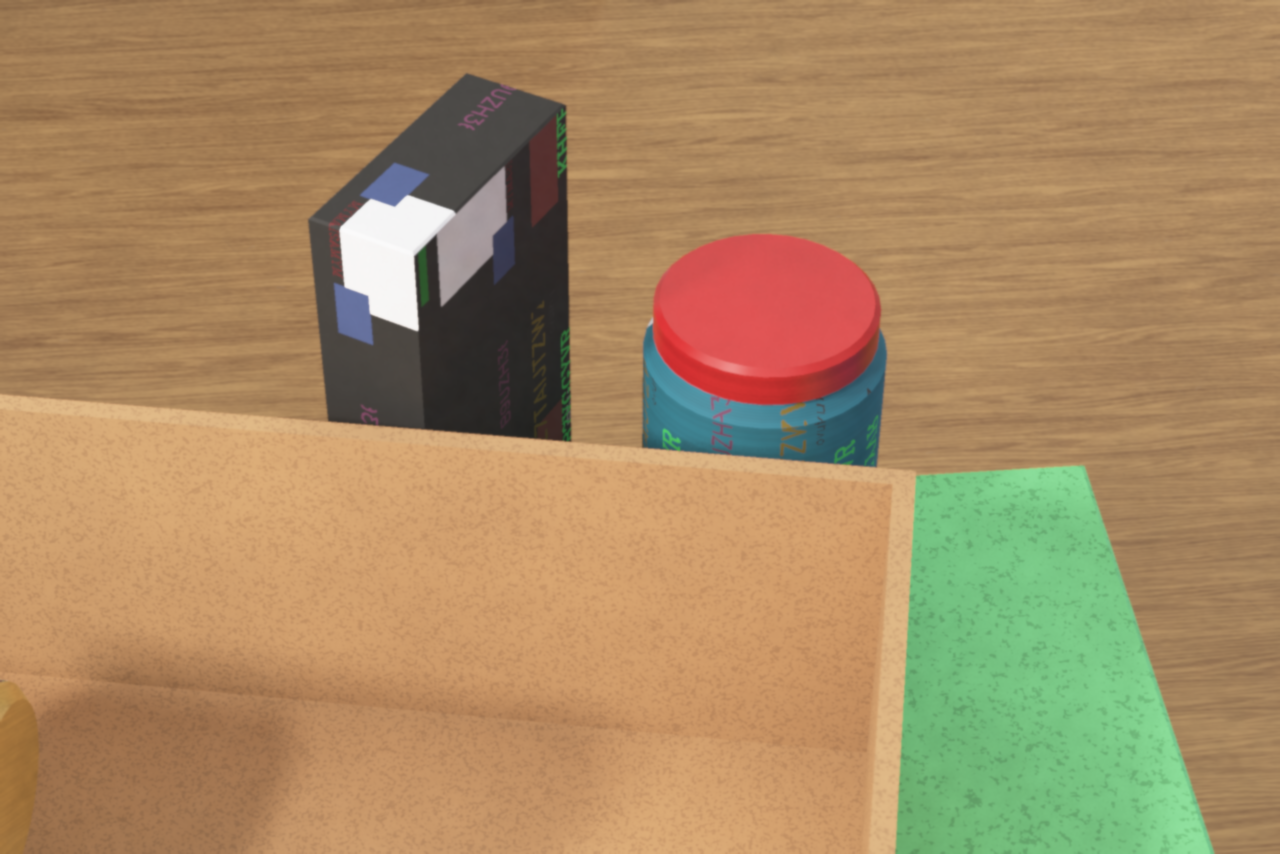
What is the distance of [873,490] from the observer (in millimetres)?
741

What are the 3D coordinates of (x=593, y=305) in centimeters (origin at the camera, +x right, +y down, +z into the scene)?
(-3.6, -9.5, 197.9)

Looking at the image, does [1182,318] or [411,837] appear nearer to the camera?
[411,837]

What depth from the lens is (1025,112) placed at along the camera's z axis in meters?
2.18

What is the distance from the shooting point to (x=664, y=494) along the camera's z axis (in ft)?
2.47

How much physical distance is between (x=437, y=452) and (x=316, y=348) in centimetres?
120.3

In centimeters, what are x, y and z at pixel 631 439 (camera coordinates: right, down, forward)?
(-0.6, 0.9, 186.2)

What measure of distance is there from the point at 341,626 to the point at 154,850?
0.09 metres

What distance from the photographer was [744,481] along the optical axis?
2.443 feet

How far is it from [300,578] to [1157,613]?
104.6 cm

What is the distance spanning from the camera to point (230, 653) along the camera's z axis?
2.692ft

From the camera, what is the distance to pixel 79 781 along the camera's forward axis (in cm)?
80.5

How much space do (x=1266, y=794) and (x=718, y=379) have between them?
0.94m

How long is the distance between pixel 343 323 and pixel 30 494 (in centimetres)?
11.7

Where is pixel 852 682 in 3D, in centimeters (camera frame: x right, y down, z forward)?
(6.6, 8.0, 79.5)

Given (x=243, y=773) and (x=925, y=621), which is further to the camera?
(x=925, y=621)

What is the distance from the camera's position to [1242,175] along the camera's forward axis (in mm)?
2115

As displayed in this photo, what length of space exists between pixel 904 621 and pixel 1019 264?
4.453ft

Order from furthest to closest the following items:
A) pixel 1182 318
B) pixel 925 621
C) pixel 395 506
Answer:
pixel 1182 318 → pixel 925 621 → pixel 395 506

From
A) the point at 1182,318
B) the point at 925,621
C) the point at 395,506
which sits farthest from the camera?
the point at 1182,318

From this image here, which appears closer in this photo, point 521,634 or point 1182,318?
point 521,634

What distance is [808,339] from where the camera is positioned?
78.4cm

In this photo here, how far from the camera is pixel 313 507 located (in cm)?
77.3
